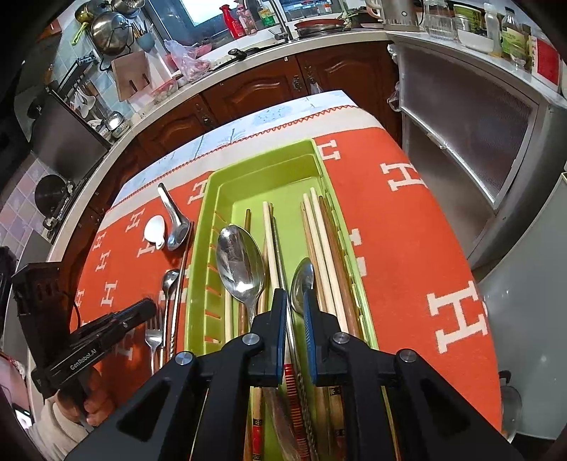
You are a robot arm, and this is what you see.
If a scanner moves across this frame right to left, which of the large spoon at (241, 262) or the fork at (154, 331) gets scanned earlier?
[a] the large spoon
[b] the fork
[a]
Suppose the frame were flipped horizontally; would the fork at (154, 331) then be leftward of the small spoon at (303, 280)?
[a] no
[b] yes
[a]
